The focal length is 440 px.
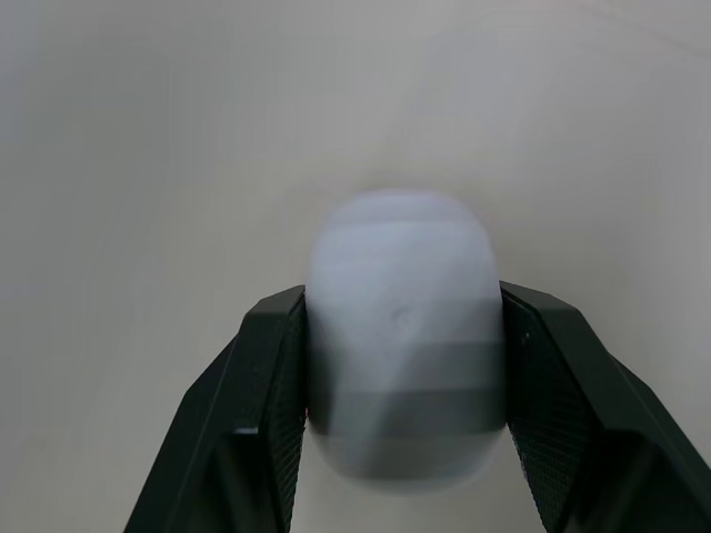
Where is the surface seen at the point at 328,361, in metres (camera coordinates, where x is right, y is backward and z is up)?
(-0.005, -0.078, -0.016)

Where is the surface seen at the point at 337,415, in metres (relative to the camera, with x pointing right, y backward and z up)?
(-0.004, -0.077, -0.026)

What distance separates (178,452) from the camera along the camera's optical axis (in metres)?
0.058

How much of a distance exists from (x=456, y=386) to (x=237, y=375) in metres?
0.037

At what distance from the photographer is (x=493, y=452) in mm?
82

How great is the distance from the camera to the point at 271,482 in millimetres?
62

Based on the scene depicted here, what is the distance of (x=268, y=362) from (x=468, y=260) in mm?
39

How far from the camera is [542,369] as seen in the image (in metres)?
0.067

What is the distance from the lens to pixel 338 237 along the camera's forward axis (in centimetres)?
8.3

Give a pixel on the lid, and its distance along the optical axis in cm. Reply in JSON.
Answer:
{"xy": [400, 289], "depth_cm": 7.6}

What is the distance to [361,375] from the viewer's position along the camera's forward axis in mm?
76

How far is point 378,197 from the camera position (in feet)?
0.289

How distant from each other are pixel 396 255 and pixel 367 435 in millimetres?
32

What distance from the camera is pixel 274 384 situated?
0.203 feet
